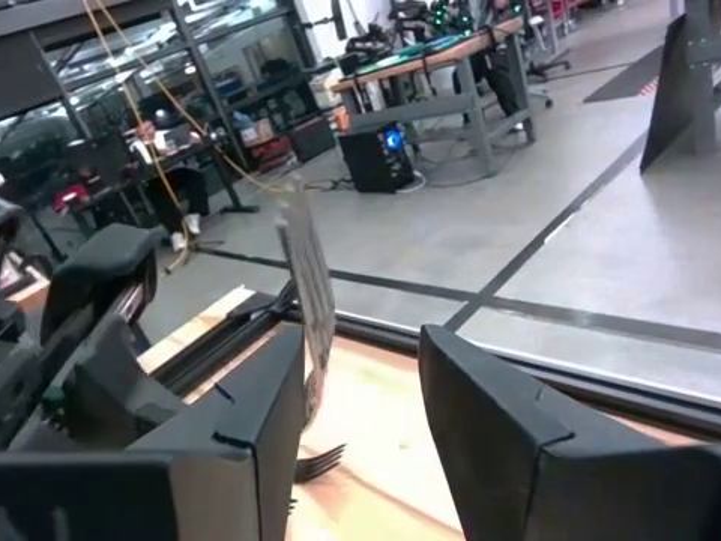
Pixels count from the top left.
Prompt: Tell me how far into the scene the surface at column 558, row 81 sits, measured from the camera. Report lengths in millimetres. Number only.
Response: 4823

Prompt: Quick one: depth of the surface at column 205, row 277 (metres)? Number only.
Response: 3.50

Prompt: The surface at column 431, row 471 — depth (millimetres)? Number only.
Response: 370

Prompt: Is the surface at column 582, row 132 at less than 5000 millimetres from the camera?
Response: yes

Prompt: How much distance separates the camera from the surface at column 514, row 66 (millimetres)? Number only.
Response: 3241

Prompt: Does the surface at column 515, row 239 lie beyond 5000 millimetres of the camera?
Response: no

